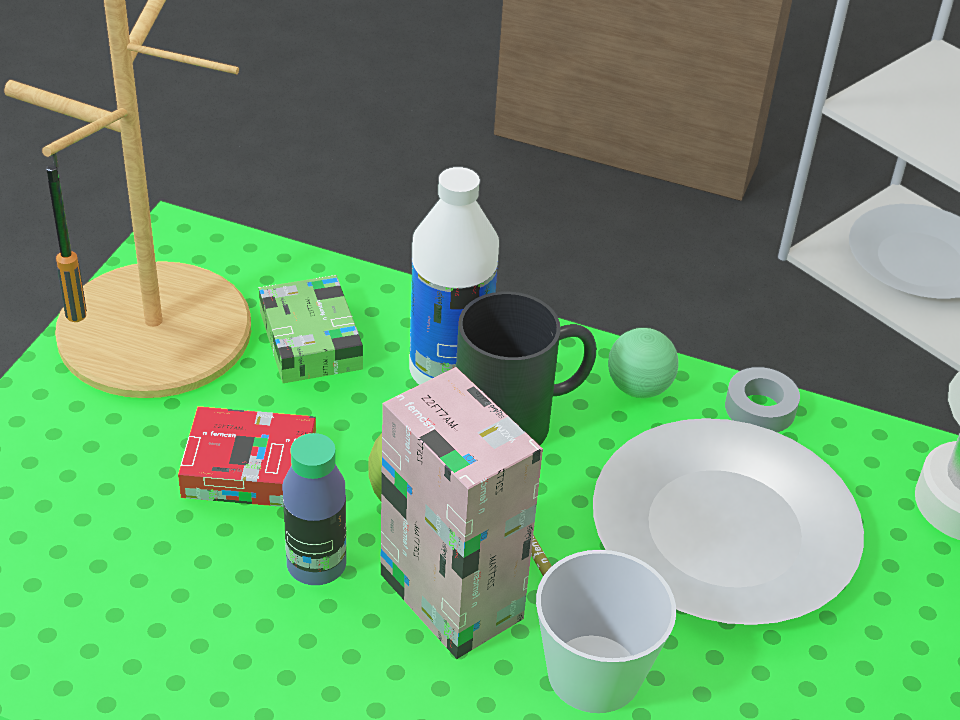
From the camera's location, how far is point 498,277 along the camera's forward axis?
7.747 feet

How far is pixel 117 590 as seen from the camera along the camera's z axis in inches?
44.04

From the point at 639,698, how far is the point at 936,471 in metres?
0.303

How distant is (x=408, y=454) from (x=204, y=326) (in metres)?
0.348

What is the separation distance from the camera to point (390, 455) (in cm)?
104.3

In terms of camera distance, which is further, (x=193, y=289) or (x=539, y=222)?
(x=539, y=222)

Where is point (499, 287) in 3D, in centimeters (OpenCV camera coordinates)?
(2.9, -10.8, 234.5)

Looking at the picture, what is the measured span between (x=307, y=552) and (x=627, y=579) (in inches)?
8.81

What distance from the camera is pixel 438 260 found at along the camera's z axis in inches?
46.76

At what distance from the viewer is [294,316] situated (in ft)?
4.248

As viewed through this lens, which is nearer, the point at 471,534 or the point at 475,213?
the point at 471,534

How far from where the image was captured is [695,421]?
4.089 feet

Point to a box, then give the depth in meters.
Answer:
[457, 509], 0.993 meters

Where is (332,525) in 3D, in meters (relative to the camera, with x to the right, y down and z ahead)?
(-0.102, 0.114, 1.093)

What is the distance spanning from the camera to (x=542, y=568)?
3.749 feet

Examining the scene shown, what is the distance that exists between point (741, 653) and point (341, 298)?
445mm

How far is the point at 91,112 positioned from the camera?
1.170m
